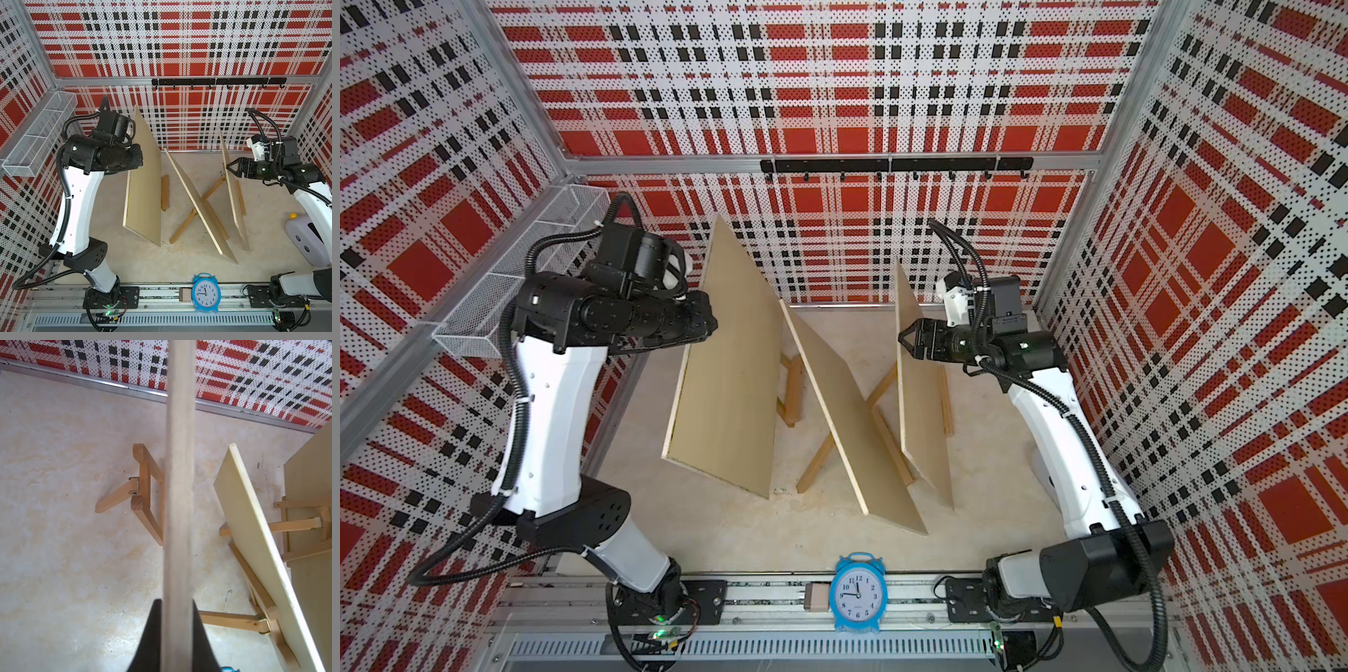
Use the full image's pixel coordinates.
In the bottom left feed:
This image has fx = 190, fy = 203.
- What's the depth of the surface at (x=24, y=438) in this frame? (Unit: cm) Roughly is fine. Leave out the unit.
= 46
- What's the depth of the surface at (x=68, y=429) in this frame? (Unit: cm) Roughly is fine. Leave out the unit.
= 48
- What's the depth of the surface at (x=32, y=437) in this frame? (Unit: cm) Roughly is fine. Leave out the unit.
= 46
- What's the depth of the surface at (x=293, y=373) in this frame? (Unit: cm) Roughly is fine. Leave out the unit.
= 52
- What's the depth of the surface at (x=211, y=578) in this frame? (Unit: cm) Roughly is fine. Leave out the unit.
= 50
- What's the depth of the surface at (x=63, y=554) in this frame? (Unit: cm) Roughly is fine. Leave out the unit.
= 43
